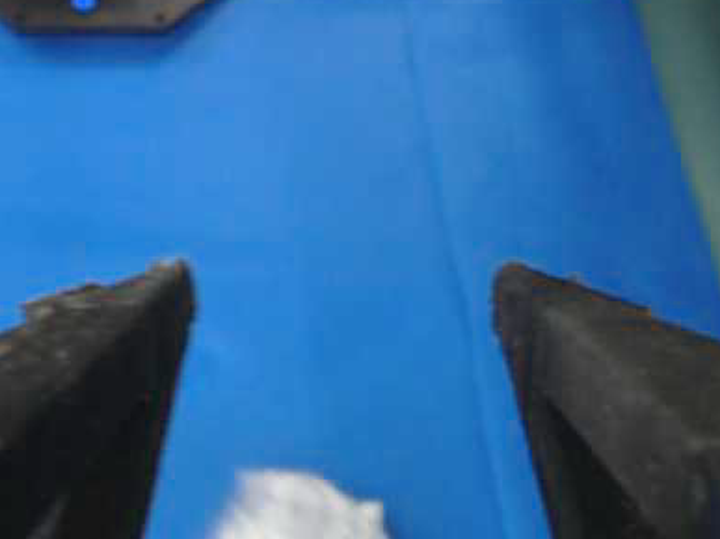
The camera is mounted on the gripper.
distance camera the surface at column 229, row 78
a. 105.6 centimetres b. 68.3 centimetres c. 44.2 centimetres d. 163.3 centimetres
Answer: b
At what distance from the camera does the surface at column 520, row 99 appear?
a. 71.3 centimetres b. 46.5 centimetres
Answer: a
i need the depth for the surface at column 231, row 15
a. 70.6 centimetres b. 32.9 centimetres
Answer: a
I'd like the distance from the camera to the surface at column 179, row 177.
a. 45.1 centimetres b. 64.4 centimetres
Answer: b
